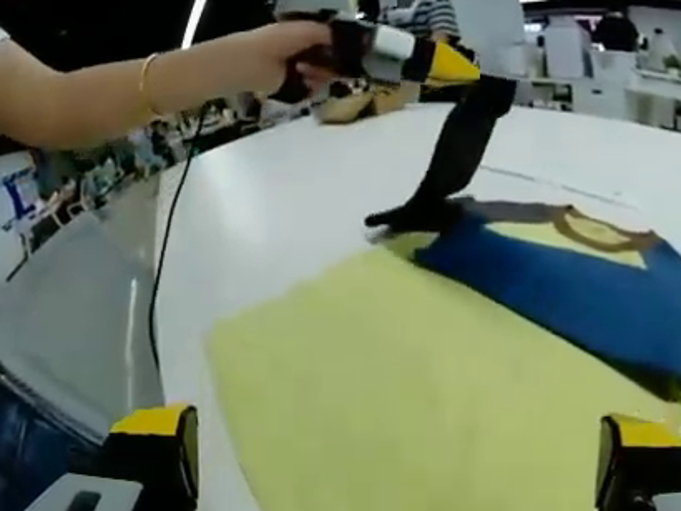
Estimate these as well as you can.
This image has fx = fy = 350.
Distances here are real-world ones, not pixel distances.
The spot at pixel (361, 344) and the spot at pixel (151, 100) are 10.7 inches apart.
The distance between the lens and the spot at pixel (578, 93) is 70.0 inches.
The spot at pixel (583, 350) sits 8.1 inches from the camera.
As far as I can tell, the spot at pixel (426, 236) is 16.1 inches from the camera.
